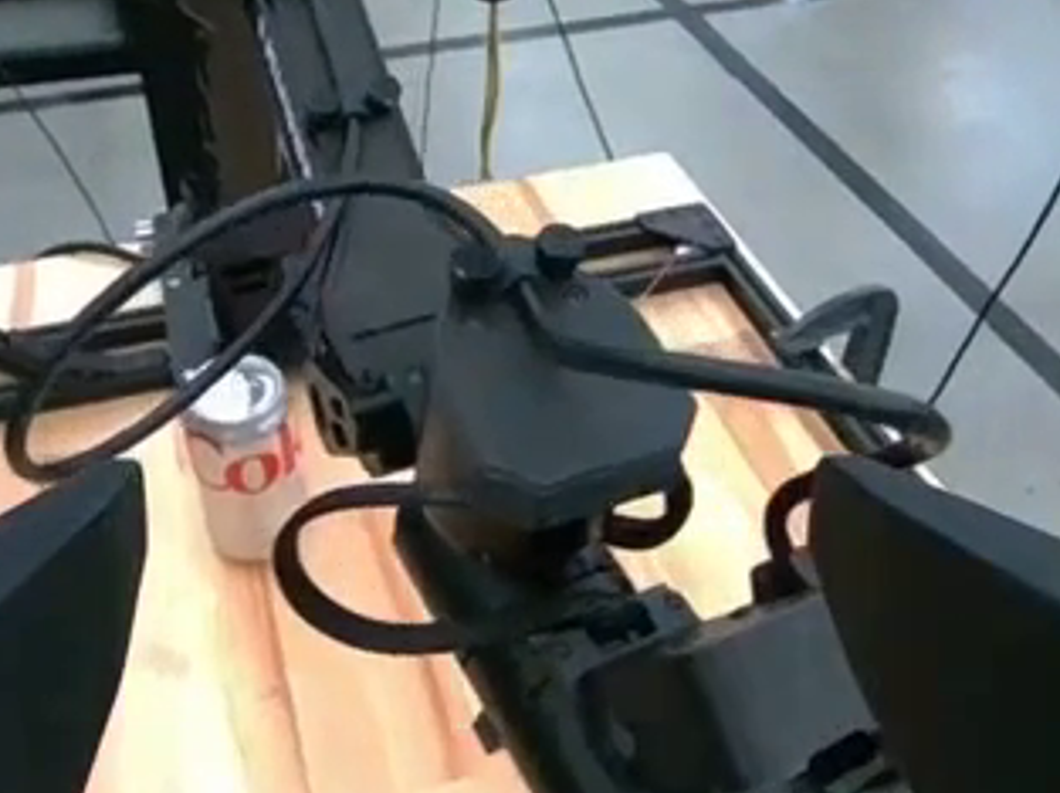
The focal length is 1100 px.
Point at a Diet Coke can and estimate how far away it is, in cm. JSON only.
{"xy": [242, 442], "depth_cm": 60.5}
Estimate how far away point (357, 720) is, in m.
0.592
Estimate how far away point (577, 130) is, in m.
2.702
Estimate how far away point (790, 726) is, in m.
0.248
